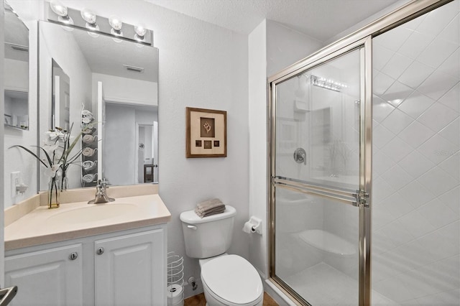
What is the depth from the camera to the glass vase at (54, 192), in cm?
132.1
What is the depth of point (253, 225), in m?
1.86
